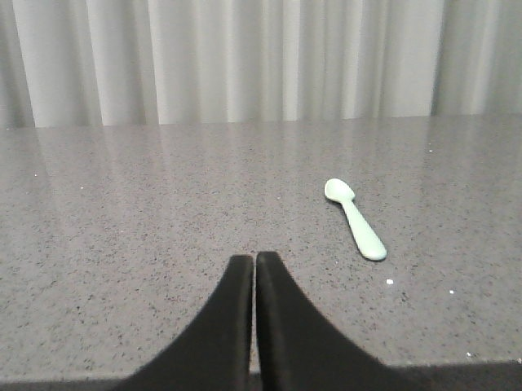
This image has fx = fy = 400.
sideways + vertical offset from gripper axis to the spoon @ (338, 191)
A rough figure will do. right: 10 centimetres; down: 11 centimetres
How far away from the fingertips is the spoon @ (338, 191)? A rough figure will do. approx 35 centimetres
